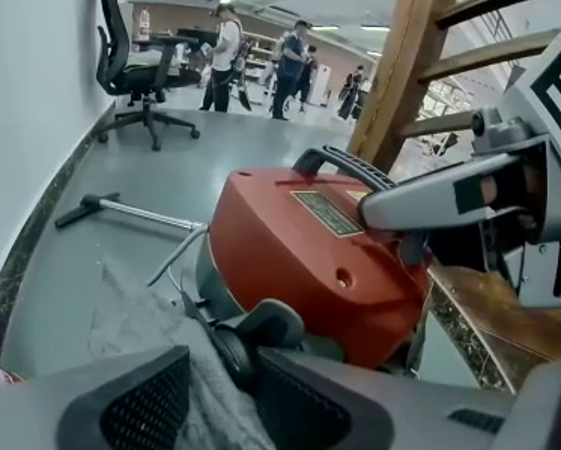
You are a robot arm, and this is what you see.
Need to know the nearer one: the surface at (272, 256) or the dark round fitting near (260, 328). dark round fitting near (260, 328)
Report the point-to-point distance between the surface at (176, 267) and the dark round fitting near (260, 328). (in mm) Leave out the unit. 562
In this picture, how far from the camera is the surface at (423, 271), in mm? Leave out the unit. 173
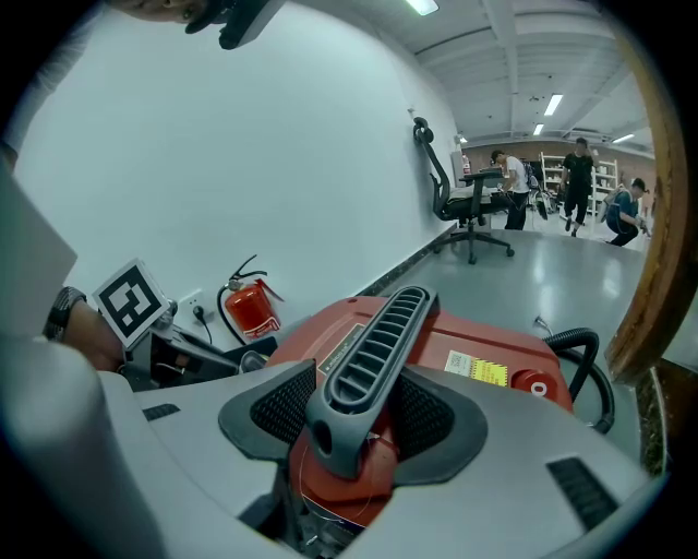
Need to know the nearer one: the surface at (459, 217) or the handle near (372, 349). handle near (372, 349)
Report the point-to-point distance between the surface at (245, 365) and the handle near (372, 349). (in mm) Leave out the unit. 135
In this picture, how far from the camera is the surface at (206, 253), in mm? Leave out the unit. 430
